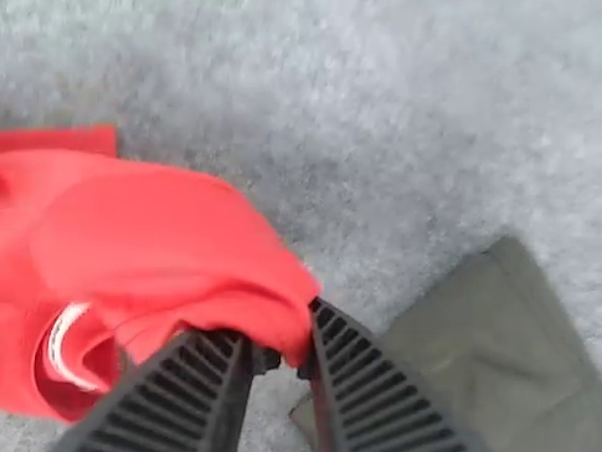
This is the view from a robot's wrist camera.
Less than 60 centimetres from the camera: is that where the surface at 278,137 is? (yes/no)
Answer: Yes
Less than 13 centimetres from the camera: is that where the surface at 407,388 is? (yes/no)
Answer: Yes
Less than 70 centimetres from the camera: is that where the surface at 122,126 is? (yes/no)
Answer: Yes
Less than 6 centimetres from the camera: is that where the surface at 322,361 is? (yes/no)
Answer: No
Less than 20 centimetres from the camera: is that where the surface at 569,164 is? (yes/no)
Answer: No
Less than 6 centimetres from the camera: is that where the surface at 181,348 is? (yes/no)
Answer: No
